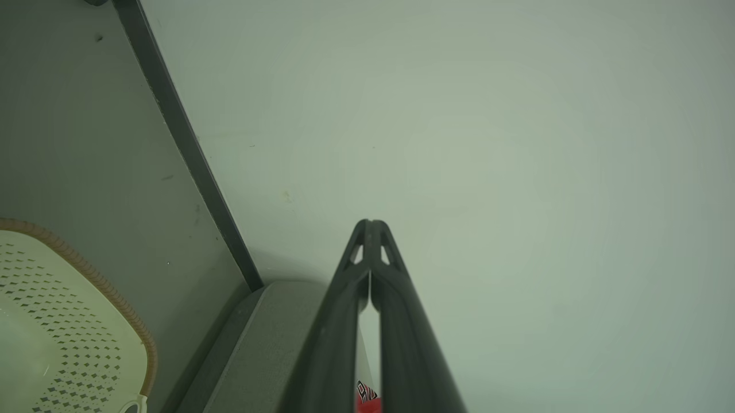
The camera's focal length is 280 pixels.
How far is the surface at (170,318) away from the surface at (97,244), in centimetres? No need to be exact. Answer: 21 cm
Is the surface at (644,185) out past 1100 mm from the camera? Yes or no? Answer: no
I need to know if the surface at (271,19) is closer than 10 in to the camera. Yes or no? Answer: no
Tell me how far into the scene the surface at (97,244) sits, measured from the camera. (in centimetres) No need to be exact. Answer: About 43 cm from the camera.
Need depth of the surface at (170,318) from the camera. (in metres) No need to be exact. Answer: I'd say 0.56 m.
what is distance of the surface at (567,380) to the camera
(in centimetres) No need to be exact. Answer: I'd estimate 95 cm.
